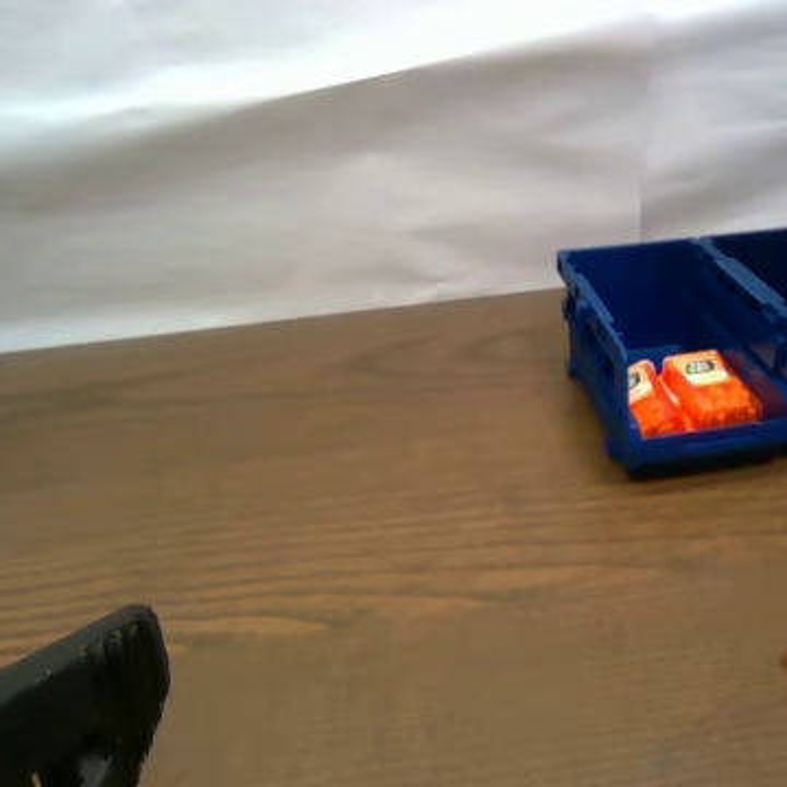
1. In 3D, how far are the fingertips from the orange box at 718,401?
The gap is 32.8 cm.
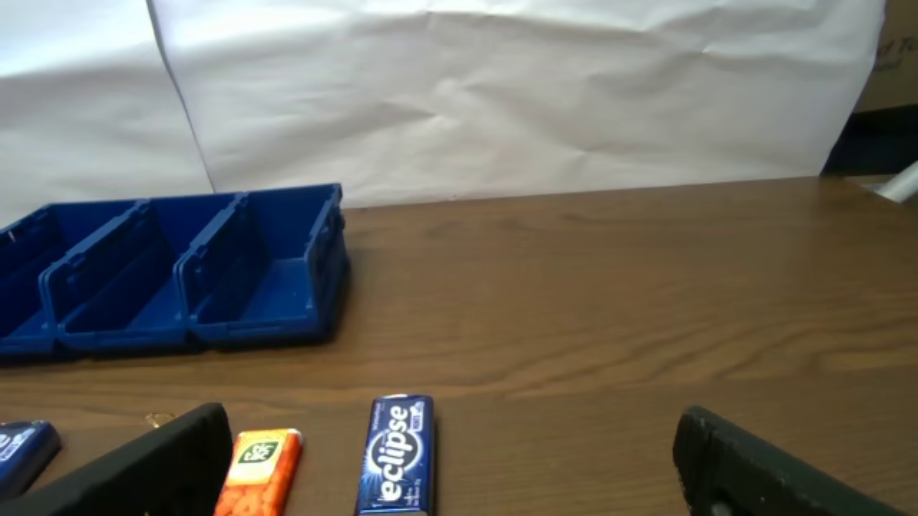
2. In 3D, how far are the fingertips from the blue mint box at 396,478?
The gap is 17.4 cm.
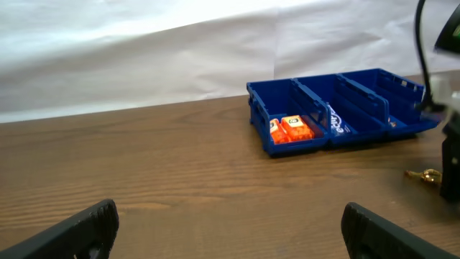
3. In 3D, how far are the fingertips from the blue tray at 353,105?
The gap is 43.6 cm.
